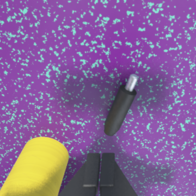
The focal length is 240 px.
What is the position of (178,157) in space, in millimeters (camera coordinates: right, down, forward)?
(64, 48, 189)

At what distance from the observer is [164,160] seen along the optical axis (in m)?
0.192

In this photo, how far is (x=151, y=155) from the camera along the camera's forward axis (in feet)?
0.627

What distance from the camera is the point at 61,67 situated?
161 millimetres

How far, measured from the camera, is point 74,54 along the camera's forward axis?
0.511 ft

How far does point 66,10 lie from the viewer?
0.143m

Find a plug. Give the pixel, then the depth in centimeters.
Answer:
(121,106), 15.7 centimeters

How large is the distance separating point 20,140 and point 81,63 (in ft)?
0.274

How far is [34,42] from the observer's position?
15.5cm

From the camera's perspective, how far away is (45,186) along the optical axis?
15.9 centimetres

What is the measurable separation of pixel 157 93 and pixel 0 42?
0.343 ft

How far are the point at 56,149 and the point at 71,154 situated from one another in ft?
0.059

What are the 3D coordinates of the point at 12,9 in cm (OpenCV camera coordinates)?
(-4.9, -5.1, 14.6)

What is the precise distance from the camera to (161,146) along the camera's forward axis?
0.608 feet

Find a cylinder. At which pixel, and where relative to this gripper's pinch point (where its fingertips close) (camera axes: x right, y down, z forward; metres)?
(37, 169), offset (-0.041, 0.014, 0.029)
